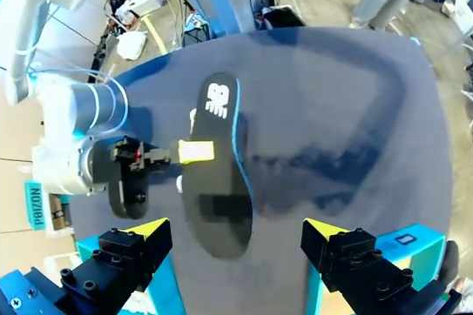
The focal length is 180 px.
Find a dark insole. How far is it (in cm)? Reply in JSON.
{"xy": [216, 196], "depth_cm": 21.4}
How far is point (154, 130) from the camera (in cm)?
51.8
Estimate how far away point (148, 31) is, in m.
1.584
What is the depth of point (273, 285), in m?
0.402
